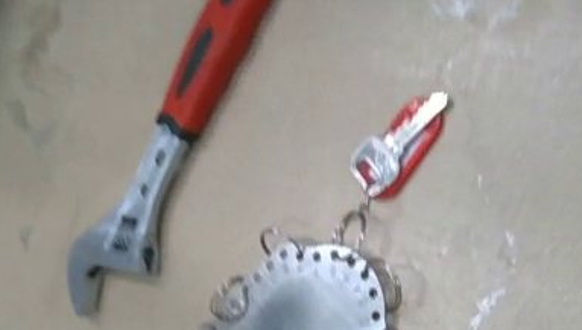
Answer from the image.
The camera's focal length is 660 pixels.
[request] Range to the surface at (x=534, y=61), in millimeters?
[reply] 263
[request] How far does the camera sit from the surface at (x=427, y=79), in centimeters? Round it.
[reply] 29
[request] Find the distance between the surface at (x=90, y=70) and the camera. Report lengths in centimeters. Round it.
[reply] 46
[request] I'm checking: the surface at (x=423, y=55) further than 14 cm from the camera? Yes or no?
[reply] Yes.
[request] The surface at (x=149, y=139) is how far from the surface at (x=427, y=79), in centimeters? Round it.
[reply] 18
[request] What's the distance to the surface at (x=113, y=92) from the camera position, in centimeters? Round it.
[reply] 43
